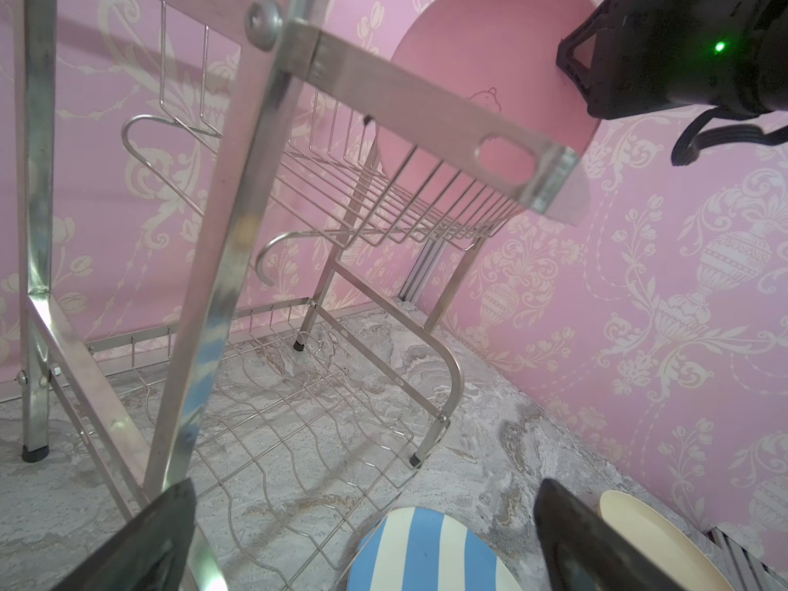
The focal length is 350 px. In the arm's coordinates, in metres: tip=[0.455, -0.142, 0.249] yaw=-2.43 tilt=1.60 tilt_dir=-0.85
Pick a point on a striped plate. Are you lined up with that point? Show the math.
Striped plate: at (425, 569)
Where the gripper would land if lowered vertically: (361, 500)
Error right in the picture ≈ 0.172 m
Error up in the picture ≈ 0.140 m (as if seen from straight overhead; perspective puts the point's pixel below the landing spot)
Picture right, in the arm's axes = (cos(yaw), sin(yaw)) = (cos(-2.43), sin(-2.43)) = (-0.757, -0.653)
Picture up, in the arm's axes = (-sin(yaw), cos(yaw)) = (0.653, -0.757)
Move = error right * picture right + error up * picture up = 0.172 * (-0.757, -0.653) + 0.140 * (0.653, -0.757) = (-0.039, -0.218) m
New position = tip + move = (0.455, -0.142) + (-0.039, -0.218) = (0.416, -0.360) m
Distance to move = sqrt((-0.039)^2 + (-0.218)^2) = 0.221 m
Lined up (within 0.02 m)? 0.221 >= 0.02, so no
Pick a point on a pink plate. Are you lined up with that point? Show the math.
Pink plate: at (481, 43)
Where the gripper would land if lowered vertically: (361, 500)
Error right in the picture ≈ 0.043 m
Error up in the picture ≈ 0.314 m
Picture right, in the arm's axes = (cos(yaw), sin(yaw)) = (cos(-2.43), sin(-2.43)) = (-0.757, -0.653)
Picture up, in the arm's axes = (-sin(yaw), cos(yaw)) = (0.653, -0.757)
Move = error right * picture right + error up * picture up = 0.043 * (-0.757, -0.653) + 0.314 * (0.653, -0.757) = (0.172, -0.266) m
New position = tip + move = (0.455, -0.142) + (0.172, -0.266) = (0.627, -0.408) m
Distance to move = sqrt(0.172^2 + (-0.266)^2) = 0.317 m
Lined up (within 0.02 m)? 0.317 >= 0.02, so no
